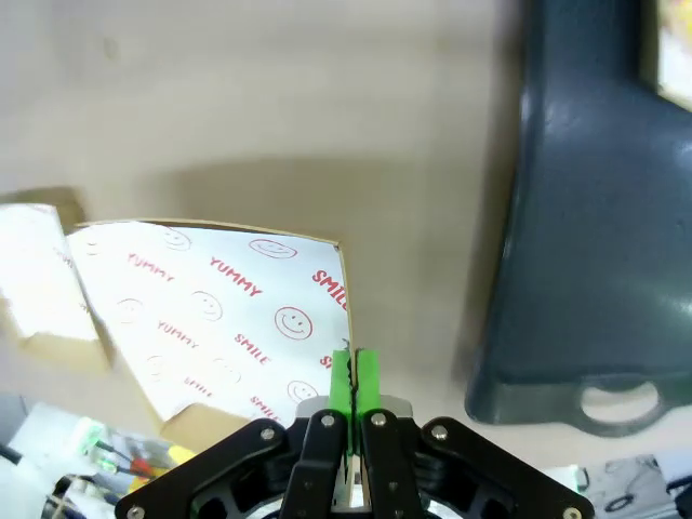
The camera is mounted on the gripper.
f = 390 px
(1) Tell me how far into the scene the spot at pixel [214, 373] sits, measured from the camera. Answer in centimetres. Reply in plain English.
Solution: The spot at pixel [214, 373] sits about 17.8 centimetres away.
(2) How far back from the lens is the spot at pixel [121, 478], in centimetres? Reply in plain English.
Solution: Looks like 59.9 centimetres.
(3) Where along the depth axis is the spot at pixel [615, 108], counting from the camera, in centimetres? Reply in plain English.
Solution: Estimated at 16.2 centimetres.
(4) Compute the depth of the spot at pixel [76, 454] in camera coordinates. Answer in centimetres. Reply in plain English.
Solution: Approximately 51.8 centimetres.
